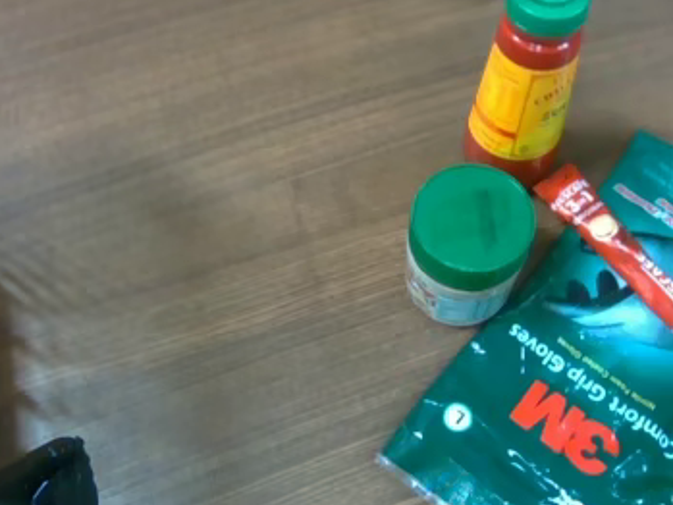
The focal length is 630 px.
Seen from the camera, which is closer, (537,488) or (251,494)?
(537,488)

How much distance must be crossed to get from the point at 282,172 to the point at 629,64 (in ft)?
0.919

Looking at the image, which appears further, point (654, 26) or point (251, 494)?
point (654, 26)

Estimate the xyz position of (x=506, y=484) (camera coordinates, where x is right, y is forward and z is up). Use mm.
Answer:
(91, 327, -124)

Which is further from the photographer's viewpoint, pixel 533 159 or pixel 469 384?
pixel 533 159

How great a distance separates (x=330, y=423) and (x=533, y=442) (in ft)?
0.376

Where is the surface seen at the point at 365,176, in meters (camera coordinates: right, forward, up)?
(0.021, 0.438, 0.053)

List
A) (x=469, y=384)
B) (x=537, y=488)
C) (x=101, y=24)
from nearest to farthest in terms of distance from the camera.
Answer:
1. (x=537, y=488)
2. (x=469, y=384)
3. (x=101, y=24)

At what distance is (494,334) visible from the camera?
0.366m

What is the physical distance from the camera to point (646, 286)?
0.363 meters

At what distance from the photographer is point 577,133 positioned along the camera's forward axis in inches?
17.30

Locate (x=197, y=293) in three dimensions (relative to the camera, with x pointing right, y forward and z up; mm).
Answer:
(-87, 408, -26)

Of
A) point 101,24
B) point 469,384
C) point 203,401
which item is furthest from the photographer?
point 101,24

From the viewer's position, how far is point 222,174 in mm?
448

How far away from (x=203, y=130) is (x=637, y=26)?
1.153 ft

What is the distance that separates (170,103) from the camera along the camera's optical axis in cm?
48.2

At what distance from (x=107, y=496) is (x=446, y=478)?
18.7 centimetres

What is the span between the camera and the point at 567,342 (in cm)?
35.7

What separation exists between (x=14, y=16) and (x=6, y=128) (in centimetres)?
11.7

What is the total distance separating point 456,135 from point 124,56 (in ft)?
0.880

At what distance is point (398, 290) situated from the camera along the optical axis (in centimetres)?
39.7

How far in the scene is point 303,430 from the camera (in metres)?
0.363

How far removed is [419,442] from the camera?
1.116ft
